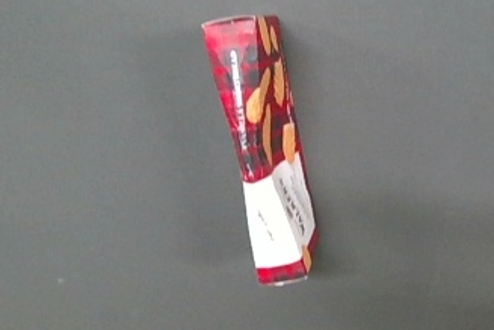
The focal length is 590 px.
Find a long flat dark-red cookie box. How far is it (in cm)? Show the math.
Location: (266, 149)
Endpoints: (238, 17), (291, 282)
Size in pixels = √((291 − 238)² + (282 − 17)²) = 270 px
Real size ≈ 21.2 cm
Distance from the camera = focal length × real size / size in pixels = 590 × 21.2 / 270 = 46.3 cm
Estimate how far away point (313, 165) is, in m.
0.559
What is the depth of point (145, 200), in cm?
58.0
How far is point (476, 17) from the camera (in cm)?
50.9
